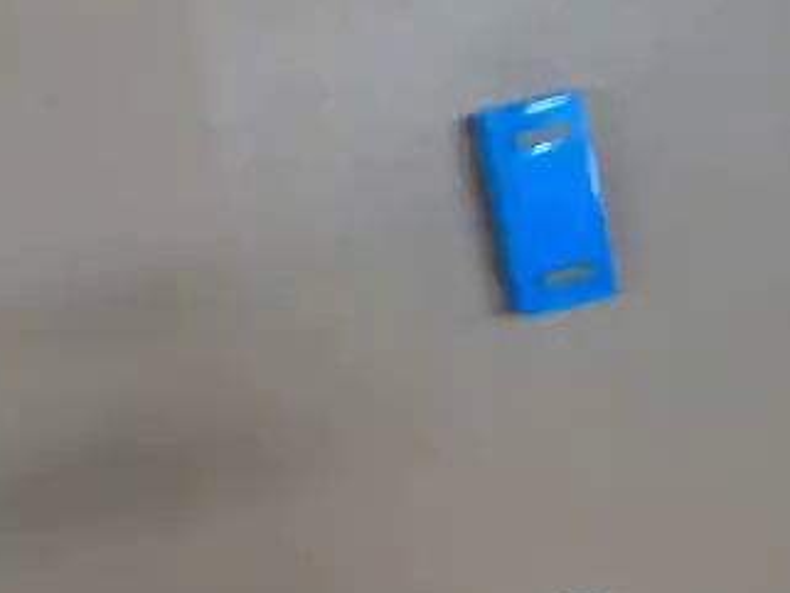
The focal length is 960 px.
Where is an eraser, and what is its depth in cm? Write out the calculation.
Position in the image: (542, 202)
Endpoints: (523, 100), (564, 307)
Apparent span = sqrt((564 - 523)**2 + (307 - 100)**2) = 211 px
Physical span ~ 10.8 cm
Distance = focal length * physical span / apparent span = 960 * 10.8 / 211 = 49.1 cm
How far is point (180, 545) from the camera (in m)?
0.526
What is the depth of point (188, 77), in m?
0.493
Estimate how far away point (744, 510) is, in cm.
54.2
